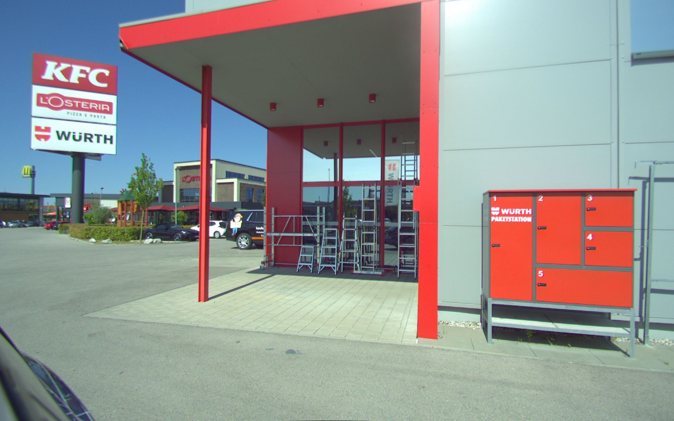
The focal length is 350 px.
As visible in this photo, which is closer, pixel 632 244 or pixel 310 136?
pixel 632 244

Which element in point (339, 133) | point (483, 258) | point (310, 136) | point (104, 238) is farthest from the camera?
point (104, 238)

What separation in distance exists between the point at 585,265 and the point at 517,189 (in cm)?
101

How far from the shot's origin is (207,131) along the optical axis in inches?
239

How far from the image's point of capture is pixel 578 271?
12.1ft

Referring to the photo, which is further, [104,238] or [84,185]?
[84,185]

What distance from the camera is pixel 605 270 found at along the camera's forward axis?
359 cm

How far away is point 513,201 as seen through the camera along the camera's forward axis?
3.87 metres

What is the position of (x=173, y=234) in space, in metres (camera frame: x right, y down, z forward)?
(-11.13, 1.72, 24.68)

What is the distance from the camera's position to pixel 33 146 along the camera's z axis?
38458 millimetres

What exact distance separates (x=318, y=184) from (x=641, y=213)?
287 inches

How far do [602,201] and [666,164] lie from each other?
1078 mm

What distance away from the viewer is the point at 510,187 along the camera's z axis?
14.6 ft

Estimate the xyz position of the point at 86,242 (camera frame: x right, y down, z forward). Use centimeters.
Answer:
(-1682, 224, 2402)

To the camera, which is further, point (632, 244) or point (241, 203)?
point (241, 203)

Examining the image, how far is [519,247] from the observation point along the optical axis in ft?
12.6

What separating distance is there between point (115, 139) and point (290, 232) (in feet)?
135

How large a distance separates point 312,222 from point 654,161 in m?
7.29

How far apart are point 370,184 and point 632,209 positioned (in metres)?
6.29

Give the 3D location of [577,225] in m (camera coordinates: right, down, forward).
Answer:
(2.58, 0.16, 3.67)

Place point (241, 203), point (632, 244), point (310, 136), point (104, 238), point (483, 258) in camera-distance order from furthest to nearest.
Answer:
1. point (241, 203)
2. point (104, 238)
3. point (310, 136)
4. point (483, 258)
5. point (632, 244)

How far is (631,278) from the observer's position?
350 cm

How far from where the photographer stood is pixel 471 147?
460cm
